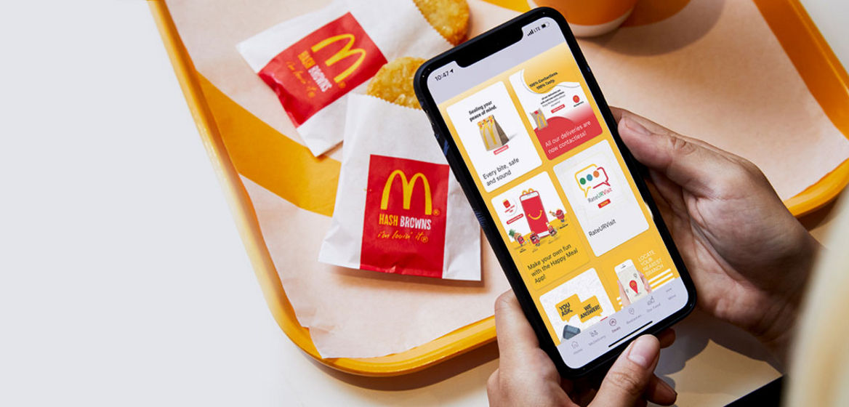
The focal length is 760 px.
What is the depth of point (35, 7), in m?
0.43
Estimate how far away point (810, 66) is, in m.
0.39
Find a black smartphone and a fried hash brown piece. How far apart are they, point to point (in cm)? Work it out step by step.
Black smartphone: at (555, 189), depth ≈ 34.8 cm
Fried hash brown piece: at (397, 81), depth ≈ 38.8 cm
Offset in the image plane ≈ 9.2 cm
Depth offset = 38.8 - 34.8 = 4.0 cm
Straight-line distance = √(offset in the image plane² + depth offset²) = √(9.2² + 4.0²) = 10.0 cm
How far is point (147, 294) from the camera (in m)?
0.41
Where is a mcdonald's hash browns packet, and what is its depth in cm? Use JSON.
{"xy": [398, 200], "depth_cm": 38.4}
